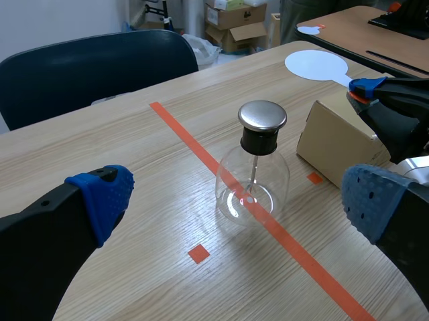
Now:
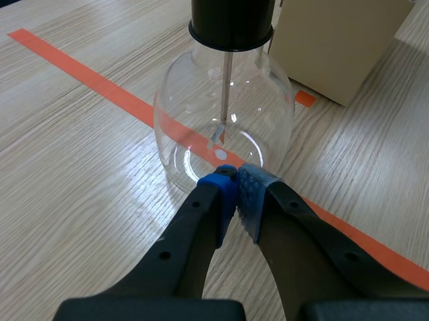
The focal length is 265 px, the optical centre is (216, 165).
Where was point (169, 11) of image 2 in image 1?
[244, 103]
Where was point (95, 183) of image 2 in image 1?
[178, 198]
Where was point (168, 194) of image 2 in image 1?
[214, 213]
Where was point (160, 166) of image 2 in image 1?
[214, 197]
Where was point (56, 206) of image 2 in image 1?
[157, 204]
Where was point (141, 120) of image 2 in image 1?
[210, 169]
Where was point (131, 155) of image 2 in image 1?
[200, 188]
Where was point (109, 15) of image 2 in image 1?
[207, 100]
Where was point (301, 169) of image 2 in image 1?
[296, 220]
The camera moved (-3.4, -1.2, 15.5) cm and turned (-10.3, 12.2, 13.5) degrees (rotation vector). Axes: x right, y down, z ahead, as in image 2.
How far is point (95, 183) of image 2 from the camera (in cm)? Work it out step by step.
In image 1: (178, 198)
Lens distortion: small
With the camera's turn undone = (178, 198) rotated by (10.3, -12.2, -13.5) degrees = (122, 166)
Disparity in x = 122 - 95 = 27 px
Pixels from centre = 122 - 216 = -94 px
Depth = (focal length * move right - pixels from centre * move ahead) / disparity = (265 * (-3.4) - (-94) * 15.5) / 27 = (-901 - (-1457)) / 27 = 556 / 27 = 20.6 cm
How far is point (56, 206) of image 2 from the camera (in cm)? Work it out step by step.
In image 1: (157, 204)
Lens distortion: small
With the camera's turn undone = (157, 204) rotated by (10.3, -12.2, -13.5) degrees = (102, 178)
Disparity in x = 102 - 56 = 46 px
Pixels from centre = 102 - 216 = -114 px
Depth = (focal length * move right - pixels from centre * move ahead) / disparity = (265 * (-3.4) - (-114) * 15.5) / 46 = (-901 - (-1767)) / 46 = 866 / 46 = 18.8 cm
